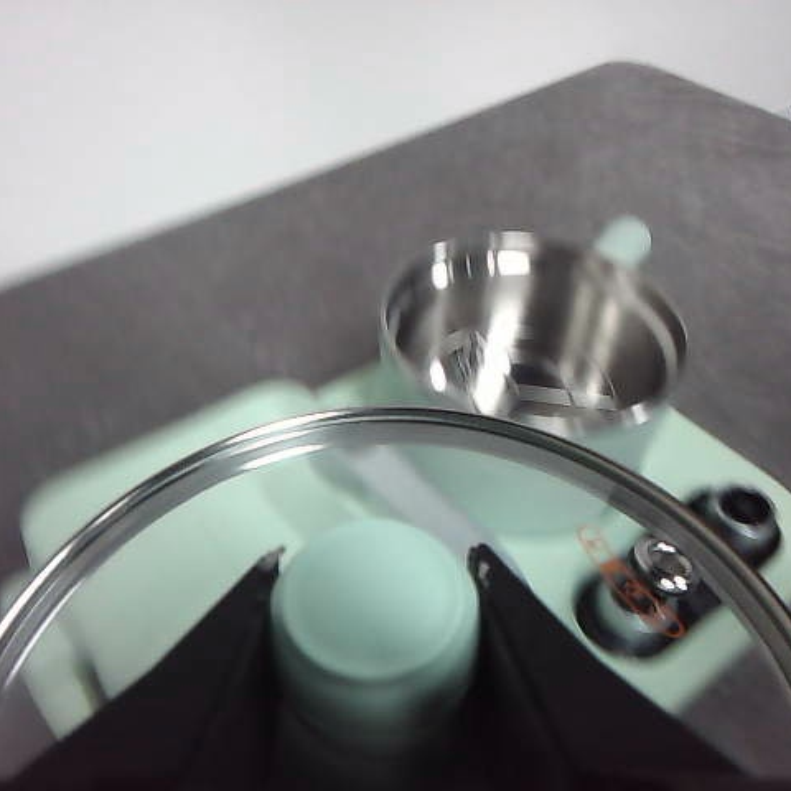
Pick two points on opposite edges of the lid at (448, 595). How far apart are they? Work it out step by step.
Actual span ≈ 14.4 cm
Edges: (17, 598), (774, 594)
Span in pixels = sqrt((774 - 17)^2 + (598 - 594)^2) = 757 px
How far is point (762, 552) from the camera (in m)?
0.382
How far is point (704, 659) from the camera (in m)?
0.348
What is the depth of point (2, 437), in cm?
51.1
